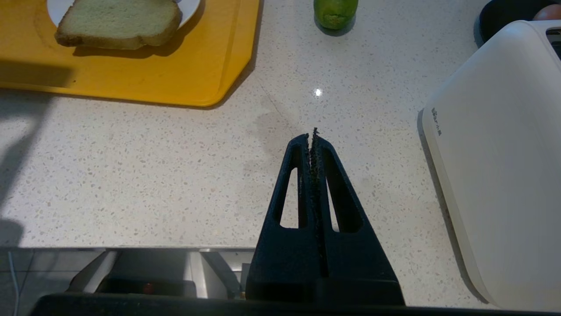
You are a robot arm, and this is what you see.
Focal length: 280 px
I'm wondering how far the bread at pixel (118, 22) is from pixel (76, 67). (in inches) Round it. Format: JSON
Answer: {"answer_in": 3}
What's the camera's distance to pixel (82, 109), in inches? Round it. Format: JSON
Answer: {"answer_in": 13}
Estimate how far pixel (219, 202) lies from pixel (285, 113) in the physical scene. (in inches) Round it. Format: JSON
Answer: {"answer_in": 5}
what is distance of the bread at pixel (118, 22) to the camera
(in inches) Round it. Format: JSON
Answer: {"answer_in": 14}
How far is it from pixel (277, 155) over to pixel (132, 141), in inches? Round it. Format: JSON
Answer: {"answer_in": 7}
